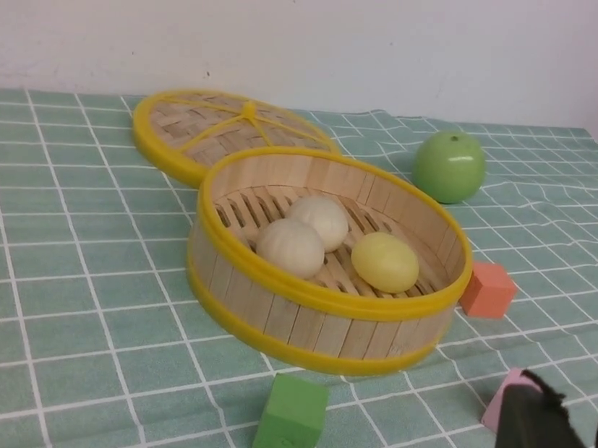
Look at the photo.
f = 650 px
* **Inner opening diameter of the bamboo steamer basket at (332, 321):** 21.2 cm
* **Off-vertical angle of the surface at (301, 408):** 89°
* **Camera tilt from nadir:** 61°
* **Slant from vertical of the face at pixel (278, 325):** 0°
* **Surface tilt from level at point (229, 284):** 89°
